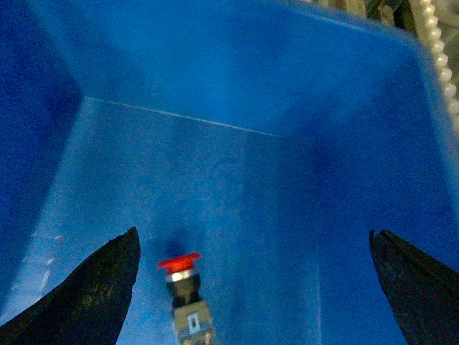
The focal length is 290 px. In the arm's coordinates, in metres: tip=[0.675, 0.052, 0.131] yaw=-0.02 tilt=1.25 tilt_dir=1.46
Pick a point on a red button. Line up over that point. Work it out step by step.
Red button: pixel (178, 263)
Where the gripper would land: (182, 339)
Offset right in the picture ≈ -0.011 m
Offset up in the picture ≈ 0.054 m
Picture right, in the arm's axes = (cos(yaw), sin(yaw)) = (cos(-0.02), sin(-0.02)) = (1.000, -0.020)
Picture up, in the arm's axes = (-sin(yaw), cos(yaw)) = (0.020, 1.000)
Move = offset right × picture right + offset up × picture up = -0.011 × (1.000, -0.020) + 0.054 × (0.020, 1.000) = (-0.010, 0.054) m
New position = tip + move = (0.675, 0.052) + (-0.010, 0.054) = (0.665, 0.106) m
Length of the move = √((-0.010)² + 0.054²) = 0.055 m
Lined up before moving (within 0.02 m)? 0.055 ≥ 0.02, so no
